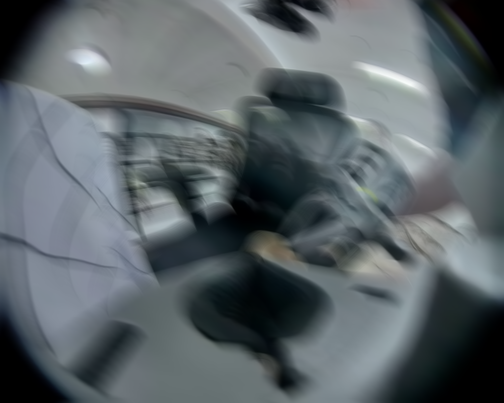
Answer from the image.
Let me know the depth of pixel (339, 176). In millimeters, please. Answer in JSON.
{"value_mm": 143}
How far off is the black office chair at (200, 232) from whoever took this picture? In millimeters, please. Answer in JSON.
{"value_mm": 345}
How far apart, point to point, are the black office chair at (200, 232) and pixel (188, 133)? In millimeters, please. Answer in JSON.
{"value_mm": 7129}
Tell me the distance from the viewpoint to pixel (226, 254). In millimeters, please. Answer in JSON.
{"value_mm": 303}
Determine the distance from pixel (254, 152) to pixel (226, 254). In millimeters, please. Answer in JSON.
{"value_mm": 424}
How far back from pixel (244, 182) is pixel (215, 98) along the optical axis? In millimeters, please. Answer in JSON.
{"value_mm": 4105}
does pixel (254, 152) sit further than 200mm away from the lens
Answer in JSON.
{"value": true}
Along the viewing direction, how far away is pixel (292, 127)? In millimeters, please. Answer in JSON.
{"value_mm": 463}
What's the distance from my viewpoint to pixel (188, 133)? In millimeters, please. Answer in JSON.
{"value_mm": 5538}
